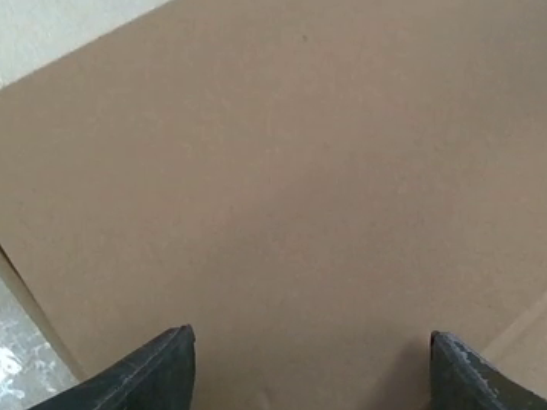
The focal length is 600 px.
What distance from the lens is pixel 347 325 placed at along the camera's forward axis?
0.156 m

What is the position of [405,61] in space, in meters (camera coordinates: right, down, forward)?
(0.046, -0.050, 0.207)

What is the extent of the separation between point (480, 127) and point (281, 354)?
0.097 meters

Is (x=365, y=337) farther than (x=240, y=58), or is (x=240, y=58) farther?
(x=240, y=58)

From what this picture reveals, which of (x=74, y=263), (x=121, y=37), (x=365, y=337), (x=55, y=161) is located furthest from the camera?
(x=121, y=37)

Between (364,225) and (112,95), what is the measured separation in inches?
3.98

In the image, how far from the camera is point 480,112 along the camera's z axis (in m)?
0.191

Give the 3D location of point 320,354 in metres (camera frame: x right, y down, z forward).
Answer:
(0.012, 0.039, 0.153)

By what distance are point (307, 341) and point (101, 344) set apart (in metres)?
0.055

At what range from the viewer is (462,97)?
19.5cm

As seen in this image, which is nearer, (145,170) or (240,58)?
(145,170)

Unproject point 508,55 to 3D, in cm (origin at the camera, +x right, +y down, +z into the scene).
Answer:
(8.2, -5.2, 20.4)

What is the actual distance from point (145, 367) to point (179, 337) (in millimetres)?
23

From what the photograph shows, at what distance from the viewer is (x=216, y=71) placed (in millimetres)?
215

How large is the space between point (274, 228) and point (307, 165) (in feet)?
0.080

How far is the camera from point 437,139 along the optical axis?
0.612 ft

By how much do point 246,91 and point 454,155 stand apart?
0.074m

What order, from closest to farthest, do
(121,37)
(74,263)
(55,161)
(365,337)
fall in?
(365,337) → (74,263) → (55,161) → (121,37)

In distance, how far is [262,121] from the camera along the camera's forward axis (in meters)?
0.199

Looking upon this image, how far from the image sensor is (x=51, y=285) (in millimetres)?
175

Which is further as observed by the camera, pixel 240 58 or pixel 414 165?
pixel 240 58

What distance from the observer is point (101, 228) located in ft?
0.599

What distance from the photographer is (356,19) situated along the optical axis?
22.3 centimetres
